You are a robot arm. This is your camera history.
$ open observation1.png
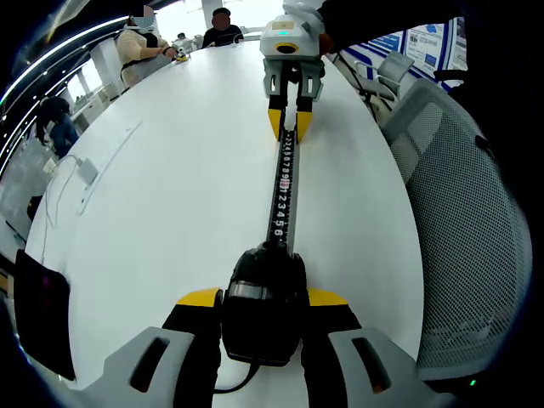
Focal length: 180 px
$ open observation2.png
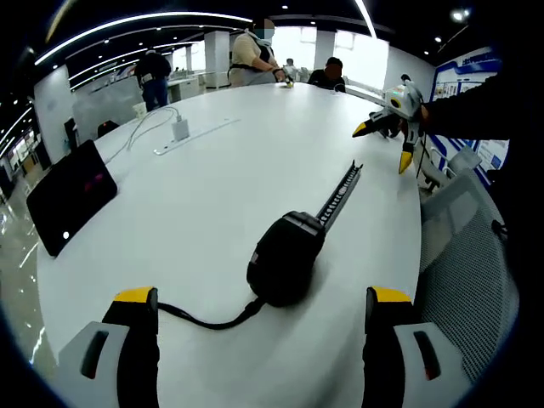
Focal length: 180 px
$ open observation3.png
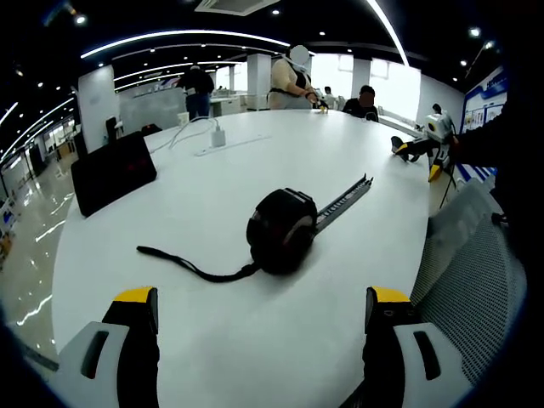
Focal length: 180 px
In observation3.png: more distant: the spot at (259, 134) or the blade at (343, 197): The spot at (259, 134).
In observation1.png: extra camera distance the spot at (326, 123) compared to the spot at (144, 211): 72 mm.
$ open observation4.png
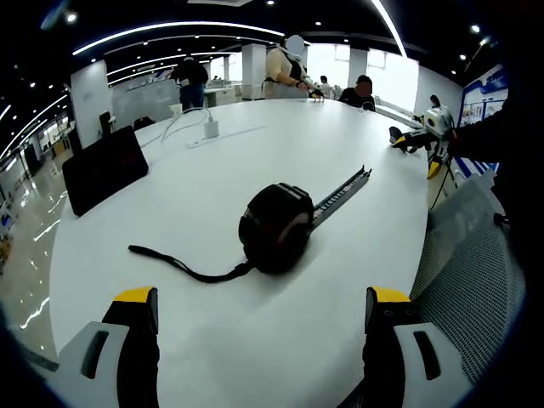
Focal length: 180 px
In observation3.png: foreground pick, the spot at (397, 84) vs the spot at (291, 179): The spot at (291, 179).
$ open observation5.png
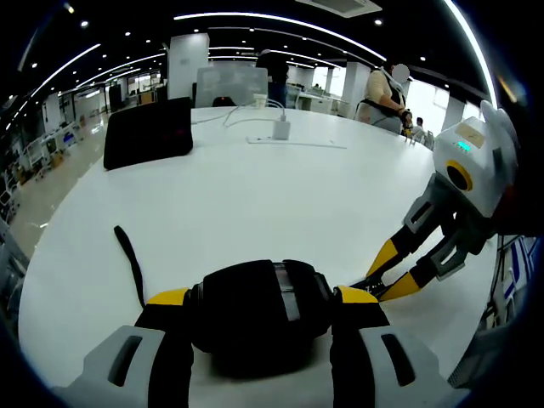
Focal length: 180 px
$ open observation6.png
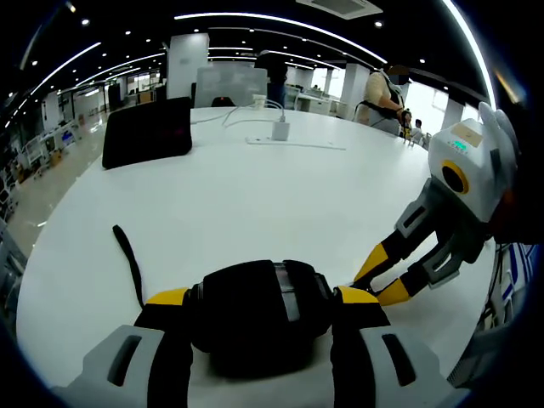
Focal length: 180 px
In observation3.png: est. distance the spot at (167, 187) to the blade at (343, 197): 379 mm.
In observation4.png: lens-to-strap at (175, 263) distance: 198 mm.
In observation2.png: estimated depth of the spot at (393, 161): 439 mm.
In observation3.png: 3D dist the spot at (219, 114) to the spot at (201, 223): 3767 mm.
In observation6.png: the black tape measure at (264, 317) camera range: 67 mm.
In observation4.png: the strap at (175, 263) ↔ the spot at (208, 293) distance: 60 mm.
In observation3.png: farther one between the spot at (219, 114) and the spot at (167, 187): The spot at (219, 114).
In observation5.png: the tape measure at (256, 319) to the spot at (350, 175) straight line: 377 mm.
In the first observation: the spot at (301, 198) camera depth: 217 mm.
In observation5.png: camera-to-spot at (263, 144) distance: 449 mm.
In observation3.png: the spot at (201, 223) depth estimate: 282 mm.
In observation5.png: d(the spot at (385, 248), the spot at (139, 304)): 252 mm.
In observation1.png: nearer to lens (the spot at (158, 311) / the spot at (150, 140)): The spot at (158, 311).
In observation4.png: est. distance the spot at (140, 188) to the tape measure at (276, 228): 346 mm.
